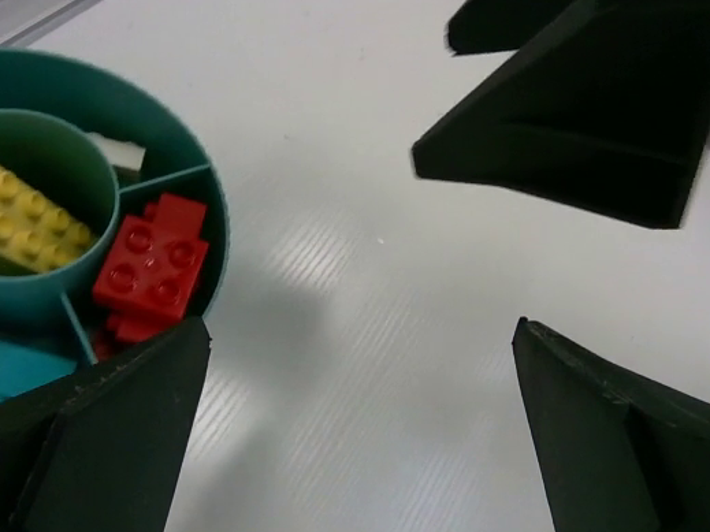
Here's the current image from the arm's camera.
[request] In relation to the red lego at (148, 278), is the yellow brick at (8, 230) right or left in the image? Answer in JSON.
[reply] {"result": "left"}
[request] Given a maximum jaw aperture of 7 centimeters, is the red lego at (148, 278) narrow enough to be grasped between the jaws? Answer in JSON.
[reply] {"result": true}
